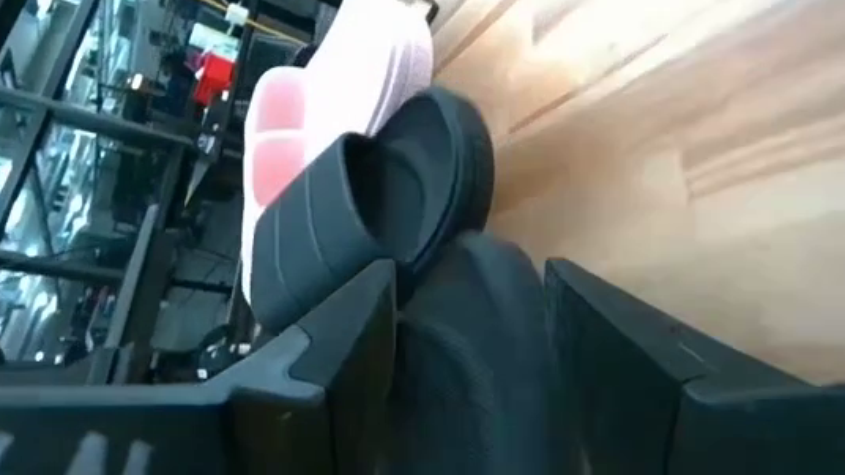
Which statement about distance from the camera is true: the pale pink slide at pixel (x=328, y=98) is nearer or the black slide at pixel (x=391, y=191) is nearer?
the black slide is nearer

Which of the black slide at pixel (x=391, y=191) or the pale pink slide at pixel (x=328, y=98) sits with a smaller gap to the image's upper border?
the pale pink slide

To push the pale pink slide at pixel (x=328, y=98) away from the gripper, which side of it should your hand go on, right or left, as seen from the camera?
right

